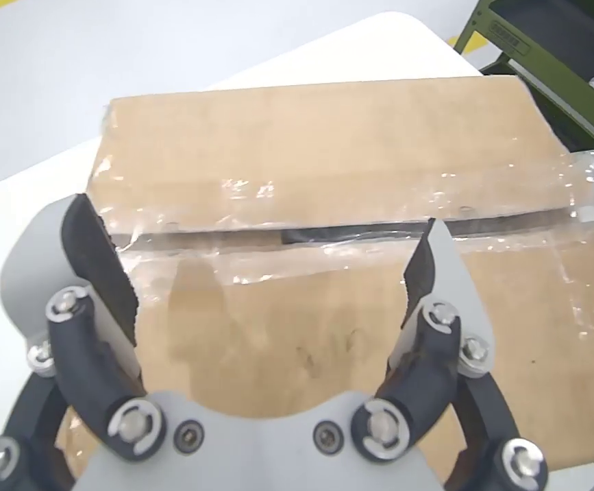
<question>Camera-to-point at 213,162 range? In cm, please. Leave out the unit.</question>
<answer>20.2</answer>
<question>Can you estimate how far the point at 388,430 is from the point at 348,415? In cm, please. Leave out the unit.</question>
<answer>0.8</answer>
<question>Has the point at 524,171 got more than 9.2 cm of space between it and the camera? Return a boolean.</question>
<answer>True</answer>
